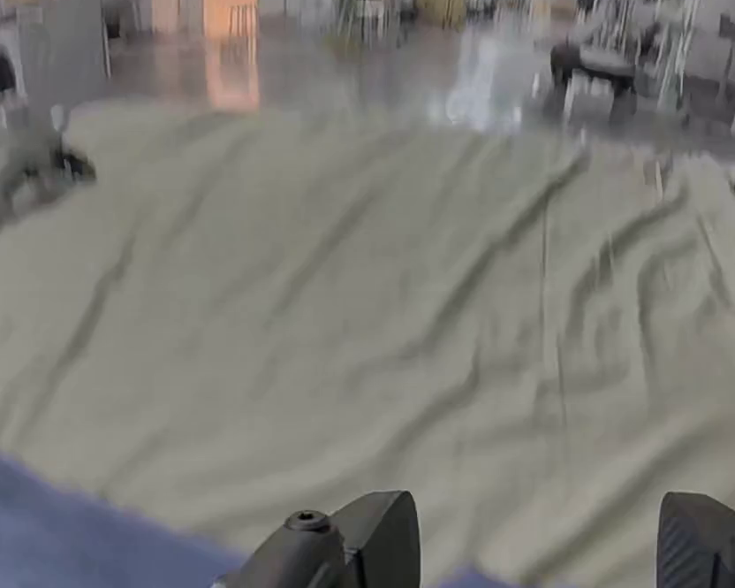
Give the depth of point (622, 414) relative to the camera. 35.6 centimeters
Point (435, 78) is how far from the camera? 401.0 centimeters
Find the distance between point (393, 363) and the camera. 42.7 centimeters
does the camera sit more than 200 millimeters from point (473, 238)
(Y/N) Y
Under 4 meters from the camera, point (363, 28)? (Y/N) N
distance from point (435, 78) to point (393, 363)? 407.2 centimeters
